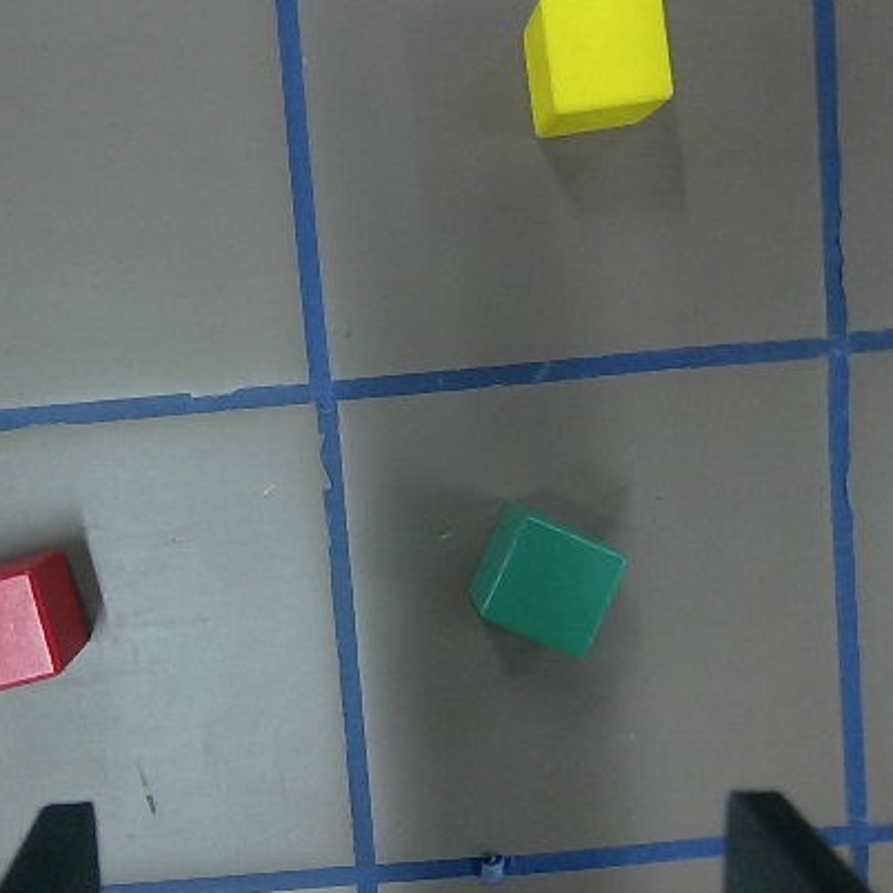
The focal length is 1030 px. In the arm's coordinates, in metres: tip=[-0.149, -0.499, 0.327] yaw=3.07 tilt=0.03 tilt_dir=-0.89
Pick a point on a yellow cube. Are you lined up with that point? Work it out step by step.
Yellow cube: at (596, 41)
Going straight down, the gripper lands at: (366, 513)
Gap right in the picture ~ 0.096 m
Gap up in the picture ~ 0.204 m
Picture right, in the arm's axes = (cos(yaw), sin(yaw)) = (cos(3.07), sin(3.07)) = (-0.997, 0.072)
Picture up, in the arm's axes = (-sin(yaw), cos(yaw)) = (-0.072, -0.997)
Move = gap right * picture right + gap up * picture up = 0.096 * (-0.997, 0.072) + 0.204 * (-0.072, -0.997) = (-0.110, -0.196) m
Target = tip + move = (-0.149, -0.499) + (-0.110, -0.196) = (-0.259, -0.695) m
Distance to move = sqrt((-0.110)**2 + (-0.196)**2) = 0.225 m
Lined up (within 0.02 m)? 0.225 >= 0.02, so no
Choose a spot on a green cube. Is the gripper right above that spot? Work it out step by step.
Green cube: at (547, 580)
Going straight down, the gripper lands at: (366, 513)
Gap right in the picture ~ 0.077 m
Gap up in the picture ~ -0.023 m
Picture right, in the arm's axes = (cos(yaw), sin(yaw)) = (cos(3.07), sin(3.07)) = (-0.997, 0.072)
Picture up, in the arm's axes = (-sin(yaw), cos(yaw)) = (-0.072, -0.997)
Move = gap right * picture right + gap up * picture up = 0.077 * (-0.997, 0.072) + (-0.023) * (-0.072, -0.997) = (-0.075, 0.028) m
Target = tip + move = (-0.149, -0.499) + (-0.075, 0.028) = (-0.224, -0.471) m
Distance to move = sqrt((-0.075)**2 + 0.028**2) = 0.080 m
Lined up (within 0.02 m)? 0.080 >= 0.02, so no
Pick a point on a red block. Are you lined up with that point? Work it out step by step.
Red block: at (9, 623)
Going straight down, the gripper lands at: (366, 513)
Gap right in the picture ~ -0.158 m
Gap up in the picture ~ -0.041 m
Picture right, in the arm's axes = (cos(yaw), sin(yaw)) = (cos(3.07), sin(3.07)) = (-0.997, 0.072)
Picture up, in the arm's axes = (-sin(yaw), cos(yaw)) = (-0.072, -0.997)
Move = gap right * picture right + gap up * picture up = -0.158 * (-0.997, 0.072) + (-0.041) * (-0.072, -0.997) = (0.160, 0.030) m
Target = tip + move = (-0.149, -0.499) + (0.160, 0.030) = (0.011, -0.469) m
Distance to move = sqrt(0.160**2 + 0.030**2) = 0.163 m
Lined up (within 0.02 m)? 0.163 >= 0.02, so no
